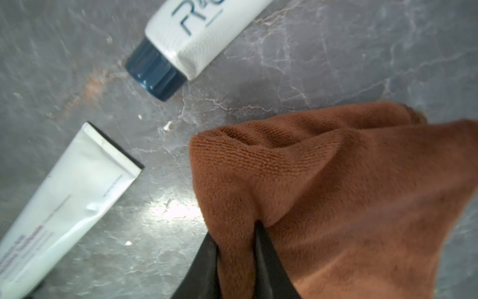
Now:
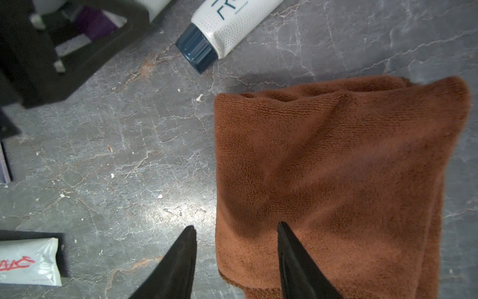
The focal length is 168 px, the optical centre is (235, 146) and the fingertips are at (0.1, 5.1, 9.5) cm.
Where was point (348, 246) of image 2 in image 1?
[348, 297]
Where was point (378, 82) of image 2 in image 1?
[381, 113]
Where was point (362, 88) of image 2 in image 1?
[363, 121]
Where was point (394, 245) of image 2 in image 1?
[397, 295]
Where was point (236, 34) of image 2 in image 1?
[209, 50]
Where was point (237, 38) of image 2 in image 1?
[211, 55]
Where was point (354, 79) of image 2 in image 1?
[353, 108]
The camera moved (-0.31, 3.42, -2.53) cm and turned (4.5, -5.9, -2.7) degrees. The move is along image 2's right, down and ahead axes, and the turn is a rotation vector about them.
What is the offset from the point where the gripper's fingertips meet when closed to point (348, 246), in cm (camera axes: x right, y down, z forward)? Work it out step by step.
In image 1: (348, 297)
Lens distortion: small
Corrected for the turn = (348, 297) rotated by (-4.5, 5.9, 2.7) degrees = (377, 344)
Parallax in y = 344 - 246 = 98 px
Pixels from centre = 344 - 146 = 198 px
Depth = (focal length × move down - pixels from centre × move ahead) / parallax = (168 × 3.42 - 198 × (-2.53)) / 98 = (574.56 - (-500.94)) / 98 = 1075.5 / 98 = 11.0 cm
Right of the camera ≈ 7.4 cm
Down from the camera ≈ 6.1 cm
Offset = (right, down, depth) - fingertips = (7.4, 6.1, 11.0) - (0.1, 5.1, 9.5) = (7.3, 1.0, 1.5) cm
If I closed now, would that point be between the fingertips? no
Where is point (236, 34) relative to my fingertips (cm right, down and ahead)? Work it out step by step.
In image 1: (209, 50)
Lens distortion: small, but non-square pixels can throw off triangulation
Estimated depth ≈ 12.1 cm
Right of the camera ≈ 0.1 cm
Down from the camera ≈ -7.5 cm
Offset = (right, down, depth) - fingertips = (0.1, -7.5, 12.1) - (0.1, 5.1, 9.5) = (0.0, -12.6, 2.6) cm
If I closed now, would that point be between the fingertips? no
